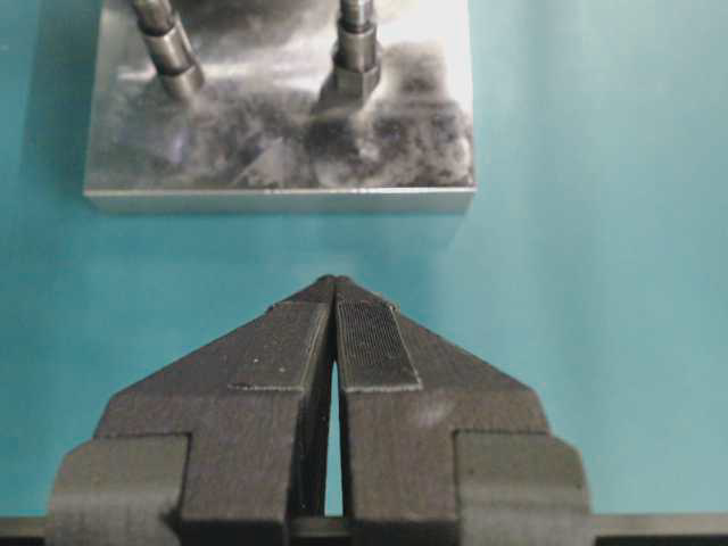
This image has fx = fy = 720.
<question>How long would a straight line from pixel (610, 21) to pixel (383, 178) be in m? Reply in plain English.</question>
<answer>~0.132 m</answer>
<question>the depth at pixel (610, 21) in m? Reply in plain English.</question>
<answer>0.318 m, roughly.</answer>
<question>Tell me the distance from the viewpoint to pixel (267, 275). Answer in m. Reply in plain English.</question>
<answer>I'd say 0.288 m.</answer>
